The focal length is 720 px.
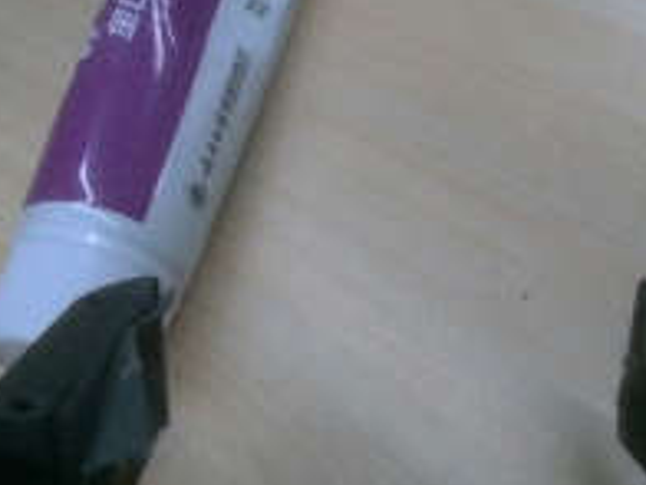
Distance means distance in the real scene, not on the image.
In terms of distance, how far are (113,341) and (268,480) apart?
5.3 centimetres

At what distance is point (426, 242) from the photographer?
13.7 centimetres

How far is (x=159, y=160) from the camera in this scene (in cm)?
12.2

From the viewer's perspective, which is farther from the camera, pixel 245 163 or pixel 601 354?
pixel 245 163

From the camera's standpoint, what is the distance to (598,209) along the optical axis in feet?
0.447

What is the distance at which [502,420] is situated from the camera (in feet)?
0.388

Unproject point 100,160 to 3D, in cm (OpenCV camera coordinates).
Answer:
(-3.7, -1.3, 11.9)

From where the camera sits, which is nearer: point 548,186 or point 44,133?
point 548,186

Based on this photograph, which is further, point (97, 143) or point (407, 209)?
point (407, 209)

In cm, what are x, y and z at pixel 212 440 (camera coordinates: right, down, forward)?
(-1.9, 3.4, 12.2)

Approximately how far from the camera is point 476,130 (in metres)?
0.149

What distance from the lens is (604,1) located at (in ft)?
0.533

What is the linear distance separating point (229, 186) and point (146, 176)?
31mm

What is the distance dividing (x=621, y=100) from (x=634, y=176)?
1.9 cm

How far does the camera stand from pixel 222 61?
0.138 metres

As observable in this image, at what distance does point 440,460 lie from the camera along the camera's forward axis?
11.6 cm

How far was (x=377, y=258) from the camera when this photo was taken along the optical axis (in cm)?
13.6

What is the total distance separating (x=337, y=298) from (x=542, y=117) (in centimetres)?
5.8

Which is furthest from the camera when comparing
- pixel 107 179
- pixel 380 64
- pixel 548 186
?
pixel 380 64

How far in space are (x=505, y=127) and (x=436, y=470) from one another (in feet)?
0.235

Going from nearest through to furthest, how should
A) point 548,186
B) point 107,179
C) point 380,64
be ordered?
point 107,179
point 548,186
point 380,64

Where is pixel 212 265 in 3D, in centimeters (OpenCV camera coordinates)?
(-2.1, 0.5, 14.0)

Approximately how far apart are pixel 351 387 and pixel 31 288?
0.055 m
